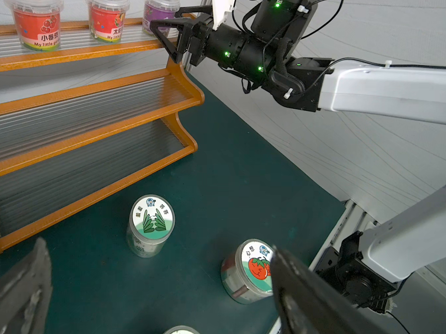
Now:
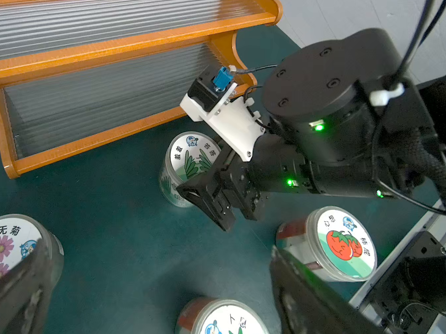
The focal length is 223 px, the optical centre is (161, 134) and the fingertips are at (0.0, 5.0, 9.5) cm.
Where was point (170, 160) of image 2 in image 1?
[132, 218]
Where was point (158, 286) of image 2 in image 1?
[127, 330]
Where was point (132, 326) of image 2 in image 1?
out of view
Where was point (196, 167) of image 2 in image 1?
[152, 223]
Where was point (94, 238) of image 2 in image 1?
[71, 298]
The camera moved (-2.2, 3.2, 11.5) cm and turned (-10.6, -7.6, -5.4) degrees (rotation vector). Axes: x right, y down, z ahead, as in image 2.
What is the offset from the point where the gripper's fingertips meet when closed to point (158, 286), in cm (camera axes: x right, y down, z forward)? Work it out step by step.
Same point in image 1: (127, 330)
Lens distortion: small, but non-square pixels can throw off triangulation
Estimated depth ~ 29.9 cm
Right of the camera ~ -0.4 cm
Down from the camera ~ 19.1 cm
From the fingertips = (right, down, depth) - fingertips = (-0.4, 19.1, 29.9) - (0.0, 5.0, 9.5) = (-0.4, 14.1, 20.4) cm
Between the fingers? no
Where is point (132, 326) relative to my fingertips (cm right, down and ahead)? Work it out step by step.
Same point in image 1: out of view, so can't triangulate
Estimated depth ~ 27.4 cm
Right of the camera ~ -3.6 cm
Down from the camera ~ 22.2 cm
From the fingertips = (right, down, depth) - fingertips = (-3.6, 22.2, 27.4) - (0.0, 5.0, 9.5) = (-3.6, 17.2, 17.9) cm
Between the fingers? no
